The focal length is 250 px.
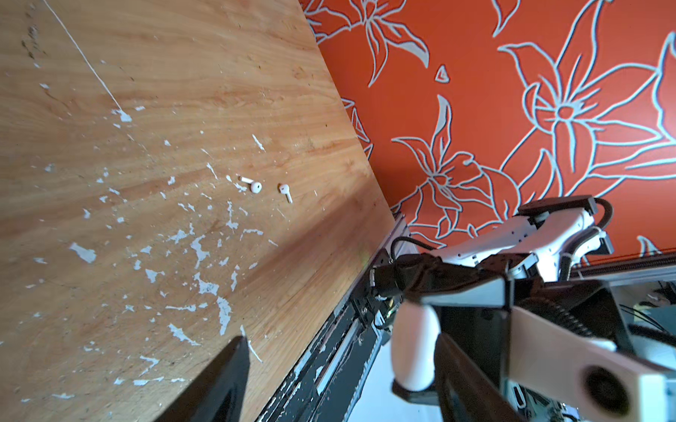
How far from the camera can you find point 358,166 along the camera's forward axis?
67.1cm

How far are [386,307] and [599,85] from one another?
2.094 ft

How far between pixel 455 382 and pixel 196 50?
1.544ft

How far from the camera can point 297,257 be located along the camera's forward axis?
1.351ft

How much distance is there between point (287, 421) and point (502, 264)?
0.323 m

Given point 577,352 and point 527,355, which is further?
point 527,355

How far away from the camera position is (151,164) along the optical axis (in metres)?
0.282

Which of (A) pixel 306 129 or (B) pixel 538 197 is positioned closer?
(A) pixel 306 129

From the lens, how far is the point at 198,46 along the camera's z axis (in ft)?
1.235

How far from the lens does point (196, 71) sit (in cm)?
36.1

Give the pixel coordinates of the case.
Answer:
(415, 345)

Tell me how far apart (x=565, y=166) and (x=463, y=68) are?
328 mm

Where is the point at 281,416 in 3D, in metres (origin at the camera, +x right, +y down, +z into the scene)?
(-0.069, 0.236, 0.317)

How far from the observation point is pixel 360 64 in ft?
2.408

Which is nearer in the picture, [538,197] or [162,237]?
[162,237]

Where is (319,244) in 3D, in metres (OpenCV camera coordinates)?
(-0.033, 0.055, 0.461)

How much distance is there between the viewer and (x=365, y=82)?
74.5 centimetres

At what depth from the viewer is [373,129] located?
78.0 centimetres
